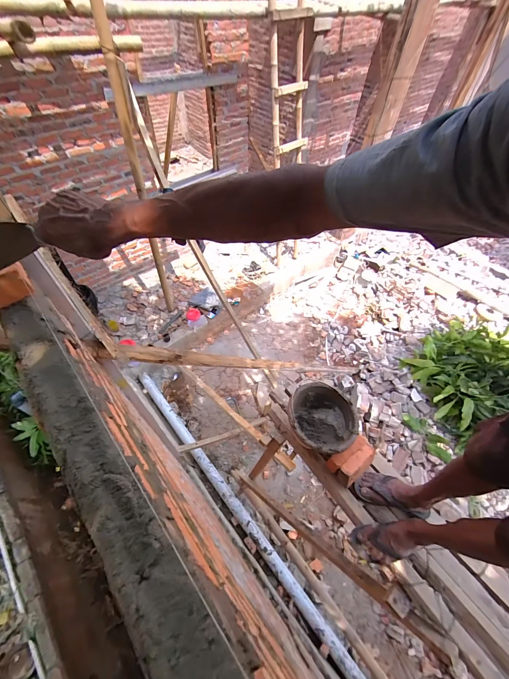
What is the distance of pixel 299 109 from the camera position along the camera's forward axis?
6.913ft

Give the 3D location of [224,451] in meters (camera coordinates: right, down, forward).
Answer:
(-0.255, 0.956, 2.375)

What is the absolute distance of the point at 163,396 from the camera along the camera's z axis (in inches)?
100.19

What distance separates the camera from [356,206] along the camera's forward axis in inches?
9.83

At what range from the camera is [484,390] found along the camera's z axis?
2.149 m

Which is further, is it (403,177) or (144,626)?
(144,626)

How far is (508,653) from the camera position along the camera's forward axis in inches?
30.28

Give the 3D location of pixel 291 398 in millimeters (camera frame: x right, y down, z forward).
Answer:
(134, 210, 994)

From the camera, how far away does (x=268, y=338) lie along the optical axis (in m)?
2.980

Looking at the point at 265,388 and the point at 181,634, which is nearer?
the point at 181,634

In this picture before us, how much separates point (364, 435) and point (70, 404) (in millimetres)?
2487

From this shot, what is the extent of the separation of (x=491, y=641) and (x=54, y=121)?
125.58 inches

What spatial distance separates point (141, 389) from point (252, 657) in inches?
96.77

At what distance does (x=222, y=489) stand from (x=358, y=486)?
1468mm

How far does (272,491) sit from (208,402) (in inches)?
36.05

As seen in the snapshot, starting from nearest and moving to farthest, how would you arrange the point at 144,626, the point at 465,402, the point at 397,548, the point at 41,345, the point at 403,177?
the point at 403,177
the point at 144,626
the point at 41,345
the point at 397,548
the point at 465,402

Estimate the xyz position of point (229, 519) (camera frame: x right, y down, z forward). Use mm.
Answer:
(-185, 1326, 2048)

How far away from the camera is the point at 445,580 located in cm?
85.3

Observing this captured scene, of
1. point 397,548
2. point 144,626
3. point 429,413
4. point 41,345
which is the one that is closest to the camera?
point 144,626

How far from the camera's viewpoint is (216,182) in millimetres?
308

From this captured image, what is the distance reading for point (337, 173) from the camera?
25.8cm

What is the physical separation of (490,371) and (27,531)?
3715mm
